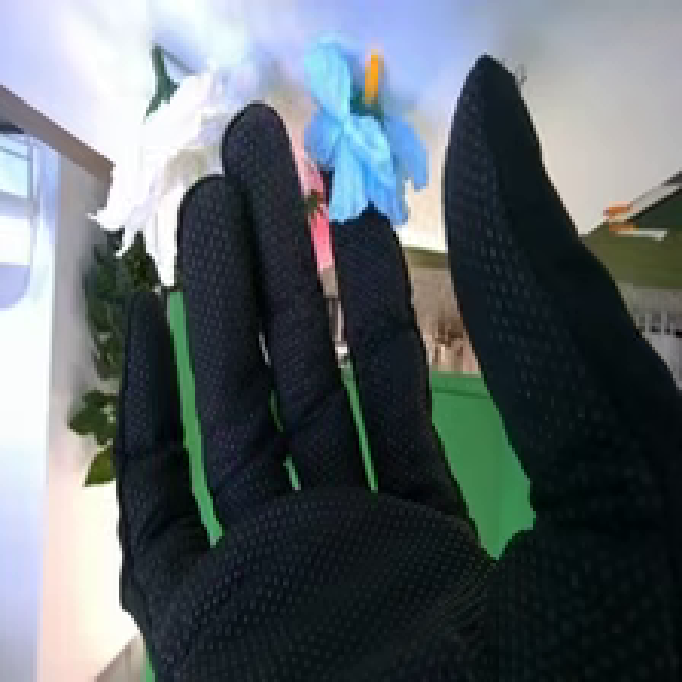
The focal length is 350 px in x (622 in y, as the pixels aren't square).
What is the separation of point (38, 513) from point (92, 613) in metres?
0.624

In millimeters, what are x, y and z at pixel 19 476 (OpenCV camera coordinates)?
(-2202, 527, 2321)

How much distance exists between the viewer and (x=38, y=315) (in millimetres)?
2345

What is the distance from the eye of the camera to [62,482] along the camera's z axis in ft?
7.962

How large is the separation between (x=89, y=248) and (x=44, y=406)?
0.703m

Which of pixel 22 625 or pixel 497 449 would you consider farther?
pixel 22 625

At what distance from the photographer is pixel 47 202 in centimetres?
236.1

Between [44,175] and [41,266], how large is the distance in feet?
1.167

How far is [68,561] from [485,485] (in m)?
2.945

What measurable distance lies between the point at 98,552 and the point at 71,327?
3.307ft

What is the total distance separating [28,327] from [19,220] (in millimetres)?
405

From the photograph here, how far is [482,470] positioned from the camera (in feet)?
2.688

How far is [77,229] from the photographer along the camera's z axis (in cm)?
249.6

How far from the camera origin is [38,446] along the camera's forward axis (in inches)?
91.89

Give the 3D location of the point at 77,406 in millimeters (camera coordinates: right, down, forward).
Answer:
(-1957, 281, 2505)

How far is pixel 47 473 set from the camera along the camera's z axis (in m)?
2.346

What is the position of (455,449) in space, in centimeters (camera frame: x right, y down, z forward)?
(26.8, 15.0, 82.8)

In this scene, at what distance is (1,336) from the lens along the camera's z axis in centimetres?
231.2

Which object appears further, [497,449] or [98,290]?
[98,290]

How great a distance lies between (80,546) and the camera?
8.337ft
